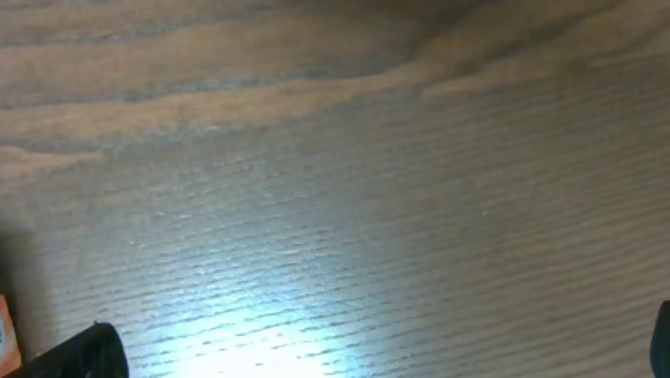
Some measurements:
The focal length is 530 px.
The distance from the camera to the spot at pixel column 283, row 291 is 9.2 inches.
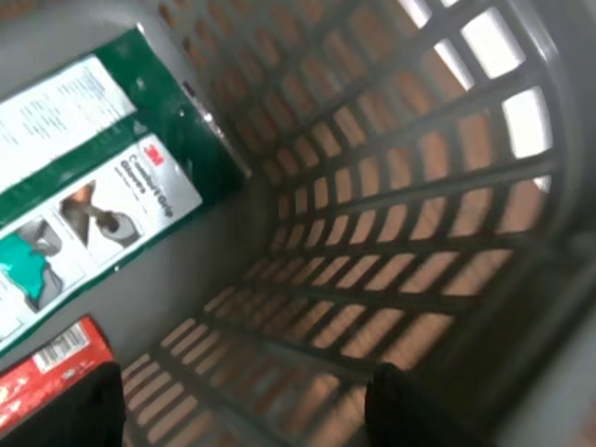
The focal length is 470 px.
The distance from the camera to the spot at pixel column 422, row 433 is 2.7 inches.
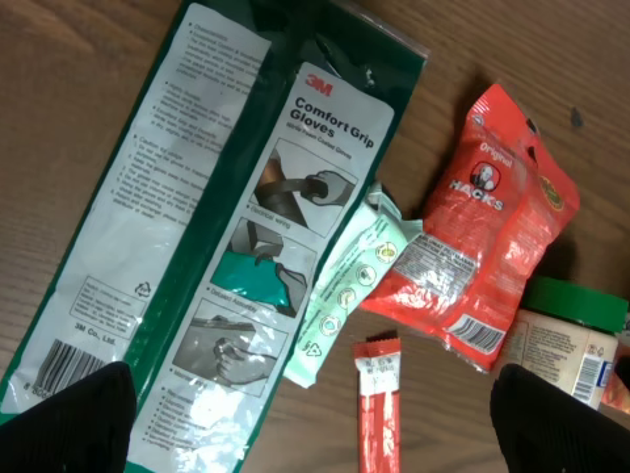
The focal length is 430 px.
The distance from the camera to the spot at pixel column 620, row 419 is 14.6 inches.
